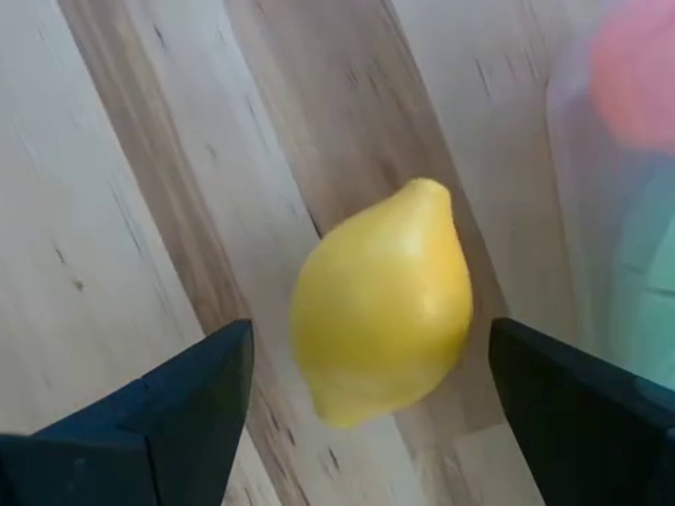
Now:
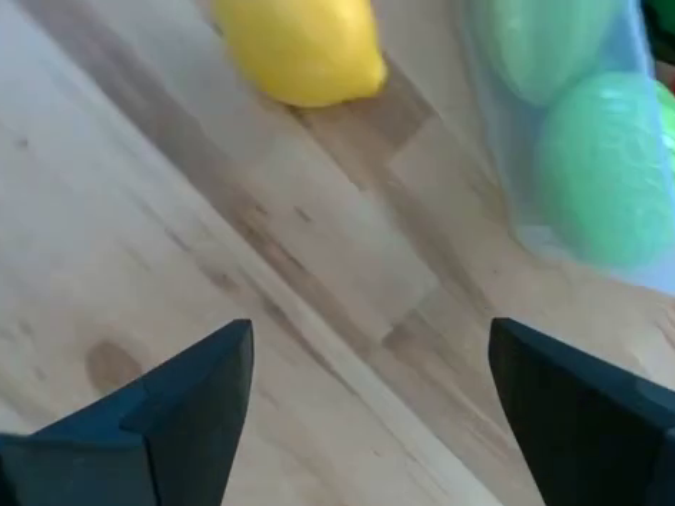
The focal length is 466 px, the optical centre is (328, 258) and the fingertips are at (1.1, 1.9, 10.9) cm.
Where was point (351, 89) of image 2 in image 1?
[418, 395]
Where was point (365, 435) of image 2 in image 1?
out of view
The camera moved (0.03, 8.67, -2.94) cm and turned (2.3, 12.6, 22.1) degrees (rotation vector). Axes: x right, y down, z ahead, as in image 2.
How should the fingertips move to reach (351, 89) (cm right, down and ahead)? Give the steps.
In image 1: (418, 395)
Lens distortion: small
With the camera's turn undone = (418, 395) rotated by (-2.3, -12.6, -22.1) degrees = (365, 387)
Disparity in y = 387 - 89 = 298 px
Pixels from centre = 387 - 258 = 129 px
Depth = (focal length * move down - pixels from centre * move ahead) / disparity = (466 * 8.67 - 129 * (-2.94)) / 298 = (4040.22 - (-379.26)) / 298 = 4419.48 / 298 = 14.8 cm
Right of the camera = (x - centre x) * depth / focal length = (351 - 328) * 14.8 / 466 = 0.7 cm
Down from the camera = (y - centre y) * depth / focal length = (89 - 258) * 14.8 / 466 = -5.4 cm
Offset = (right, down, depth) - fingertips = (0.7, -5.4, 14.8) - (1.1, 1.9, 10.9) = (-0.4, -7.3, 3.9) cm
Is that point where the fingertips would close? no
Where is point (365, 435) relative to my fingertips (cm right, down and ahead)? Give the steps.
In image 1: out of view, so can't triangulate
Depth: about 17.8 cm
Right of the camera = (x - centre x) * depth / focal length = (365 - 328) * 17.8 / 466 = 1.4 cm
Down from the camera = (y - centre y) * depth / focal length = (435 - 258) * 17.8 / 466 = 6.8 cm
Offset = (right, down, depth) - fingertips = (1.4, 6.8, 17.8) - (1.1, 1.9, 10.9) = (0.3, 4.9, 6.9) cm
Is that point where the fingertips would close? no
